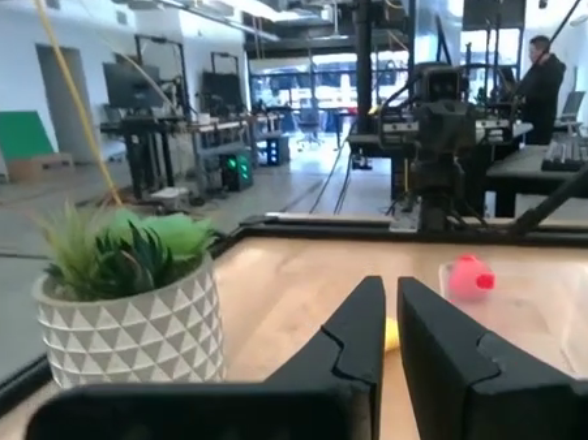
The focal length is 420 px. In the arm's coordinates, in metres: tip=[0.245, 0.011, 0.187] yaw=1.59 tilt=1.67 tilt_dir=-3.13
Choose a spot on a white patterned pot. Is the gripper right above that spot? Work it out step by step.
White patterned pot: pixel (144, 337)
Going straight down, the gripper lands: below the picture
Error right in the picture ≈ -0.161 m
Error up in the picture ≈ 0.166 m
Picture right, in the arm's axes = (cos(yaw), sin(yaw)) = (cos(1.59), sin(1.59)) = (-0.019, 1.000)
Picture up, in the arm's axes = (-sin(yaw), cos(yaw)) = (-1.000, -0.019)
Move = error right × picture right + error up × picture up = -0.161 × (-0.019, 1.000) + 0.166 × (-1.000, -0.019) = (-0.163, -0.164) m
Goal = tip + move = (0.245, 0.011) + (-0.163, -0.164) = (0.082, -0.153) m
Length of the move = √((-0.163)² + (-0.164)²) = 0.231 m
Lined up (within 0.02 m)? 0.231 ≥ 0.02, so no
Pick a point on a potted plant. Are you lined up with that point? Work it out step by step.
Potted plant: pixel (125, 292)
Going straight down, the gripper lands: below the picture
Error right in the picture ≈ -0.174 m
Error up in the picture ≈ 0.174 m
Picture right, in the arm's axes = (cos(yaw), sin(yaw)) = (cos(1.59), sin(1.59)) = (-0.019, 1.000)
Picture up, in the arm's axes = (-sin(yaw), cos(yaw)) = (-1.000, -0.019)
Move = error right × picture right + error up × picture up = -0.174 × (-0.019, 1.000) + 0.174 × (-1.000, -0.019) = (-0.171, -0.177) m
Goal = tip + move = (0.245, 0.011) + (-0.171, -0.177) = (0.074, -0.166) m
Length of the move = √((-0.171)² + (-0.177)²) = 0.246 m
Lined up (within 0.02 m)? 0.246 ≥ 0.02, so no
